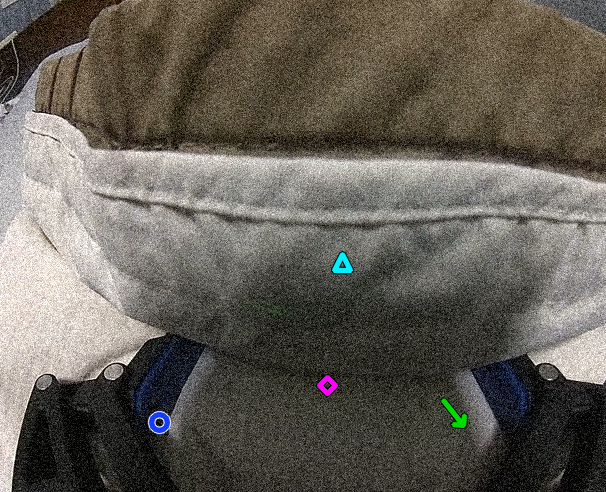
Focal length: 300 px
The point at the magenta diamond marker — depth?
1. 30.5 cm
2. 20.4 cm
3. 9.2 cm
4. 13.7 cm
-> 3
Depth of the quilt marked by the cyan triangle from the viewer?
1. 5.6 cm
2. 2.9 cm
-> 1
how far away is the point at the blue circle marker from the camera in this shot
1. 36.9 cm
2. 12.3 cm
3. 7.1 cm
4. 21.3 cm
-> 3
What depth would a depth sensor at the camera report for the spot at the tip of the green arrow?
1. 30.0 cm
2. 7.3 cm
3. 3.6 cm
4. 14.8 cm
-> 2
